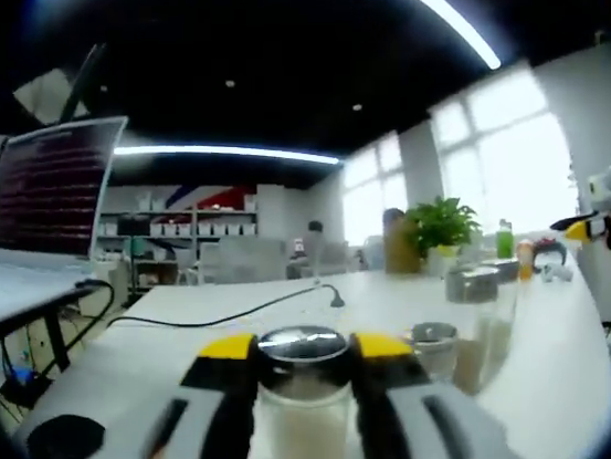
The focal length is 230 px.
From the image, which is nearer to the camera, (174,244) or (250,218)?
(174,244)

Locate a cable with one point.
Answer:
(227, 319)

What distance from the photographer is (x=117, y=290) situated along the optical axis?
8.477ft

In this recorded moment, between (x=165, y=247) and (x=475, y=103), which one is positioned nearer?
(x=475, y=103)

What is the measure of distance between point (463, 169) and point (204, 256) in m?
3.096

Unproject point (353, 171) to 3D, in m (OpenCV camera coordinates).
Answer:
(0.931, -1.129, 4.370)

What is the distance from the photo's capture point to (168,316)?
0.438m

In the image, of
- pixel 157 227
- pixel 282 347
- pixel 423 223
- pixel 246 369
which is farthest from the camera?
pixel 157 227

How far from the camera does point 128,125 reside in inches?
89.42

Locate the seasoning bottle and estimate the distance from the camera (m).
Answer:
[303,408], 0.080 m

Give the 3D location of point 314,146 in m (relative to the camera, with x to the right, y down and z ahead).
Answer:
(0.155, -1.464, 3.893)

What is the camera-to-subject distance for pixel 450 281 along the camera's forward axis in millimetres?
177

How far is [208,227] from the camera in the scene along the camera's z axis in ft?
15.536

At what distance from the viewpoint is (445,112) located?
2.316 m

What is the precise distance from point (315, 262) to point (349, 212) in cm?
202.5

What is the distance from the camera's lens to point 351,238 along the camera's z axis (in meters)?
4.381

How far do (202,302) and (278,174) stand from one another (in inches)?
200.51

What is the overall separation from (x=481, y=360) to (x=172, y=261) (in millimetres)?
5207

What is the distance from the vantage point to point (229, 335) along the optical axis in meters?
0.365
